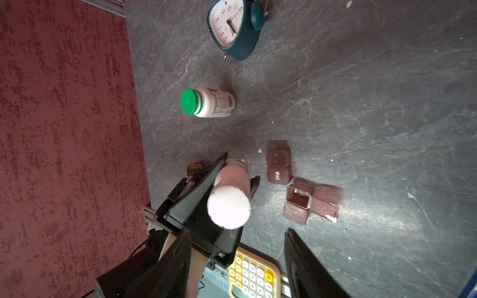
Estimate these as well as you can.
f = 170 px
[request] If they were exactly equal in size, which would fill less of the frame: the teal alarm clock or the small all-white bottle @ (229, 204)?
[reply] the teal alarm clock
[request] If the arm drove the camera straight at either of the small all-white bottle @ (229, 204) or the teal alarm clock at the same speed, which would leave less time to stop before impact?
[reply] the small all-white bottle
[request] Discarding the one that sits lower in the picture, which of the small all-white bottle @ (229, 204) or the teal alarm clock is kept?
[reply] the teal alarm clock
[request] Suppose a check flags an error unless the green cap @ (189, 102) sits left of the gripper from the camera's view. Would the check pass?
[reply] yes
